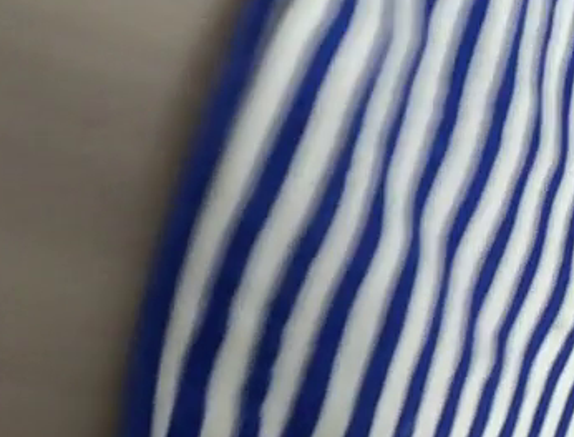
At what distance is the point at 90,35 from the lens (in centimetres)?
8.4

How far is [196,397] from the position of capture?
0.092 metres

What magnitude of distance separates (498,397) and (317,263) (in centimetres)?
5.1

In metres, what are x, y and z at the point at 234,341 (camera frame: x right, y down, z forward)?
(-0.007, 0.017, 0.096)

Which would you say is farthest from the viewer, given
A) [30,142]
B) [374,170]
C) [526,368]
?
[526,368]

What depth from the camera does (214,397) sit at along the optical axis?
94 mm

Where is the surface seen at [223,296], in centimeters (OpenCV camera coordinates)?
(-0.9, 1.1, 9.5)

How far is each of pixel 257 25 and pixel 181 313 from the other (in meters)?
0.041

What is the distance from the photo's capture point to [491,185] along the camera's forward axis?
0.122 metres

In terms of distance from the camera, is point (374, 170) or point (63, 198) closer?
point (63, 198)

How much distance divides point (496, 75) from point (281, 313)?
2.40 inches

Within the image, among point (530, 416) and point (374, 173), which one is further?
point (530, 416)

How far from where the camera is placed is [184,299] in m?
0.091

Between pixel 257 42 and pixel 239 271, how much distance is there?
3.2 cm

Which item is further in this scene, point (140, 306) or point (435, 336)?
point (435, 336)

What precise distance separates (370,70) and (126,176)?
0.043 m

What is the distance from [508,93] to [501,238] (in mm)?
27

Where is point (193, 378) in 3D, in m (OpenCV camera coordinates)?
(-0.012, 0.021, 0.092)

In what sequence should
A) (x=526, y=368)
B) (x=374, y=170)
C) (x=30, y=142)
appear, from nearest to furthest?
(x=30, y=142)
(x=374, y=170)
(x=526, y=368)

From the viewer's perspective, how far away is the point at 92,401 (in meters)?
0.083

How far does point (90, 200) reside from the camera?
84 mm

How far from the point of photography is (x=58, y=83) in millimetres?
82

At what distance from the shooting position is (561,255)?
13.4cm
